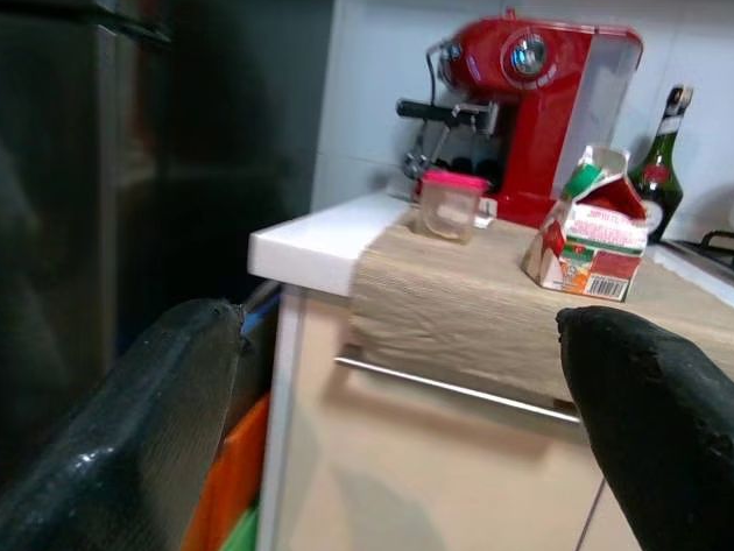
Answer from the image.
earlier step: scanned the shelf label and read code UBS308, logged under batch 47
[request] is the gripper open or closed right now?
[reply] it's open, with its two black fingers spread well apart.
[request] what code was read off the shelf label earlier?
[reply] the shelf label code was UBS308.
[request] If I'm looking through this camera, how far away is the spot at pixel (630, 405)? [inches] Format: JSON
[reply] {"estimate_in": 3.0}
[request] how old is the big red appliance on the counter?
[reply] i can't tell its age from a photo.
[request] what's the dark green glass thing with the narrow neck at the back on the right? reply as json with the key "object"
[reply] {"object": "bottle"}
